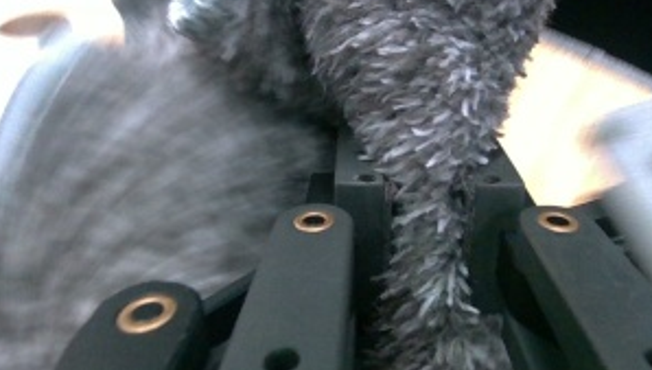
How far from the point at column 377, row 270 is the point at column 60, row 331? Report lengths in inches. Leave out the unit. -> 3
What distance is the point at column 226, row 327 from the camera at? Report lengths in inches. Leave out the unit. -> 3
camera to the point at column 377, row 270 distance pls
Report lengths in inches. Leave out the unit. -> 4
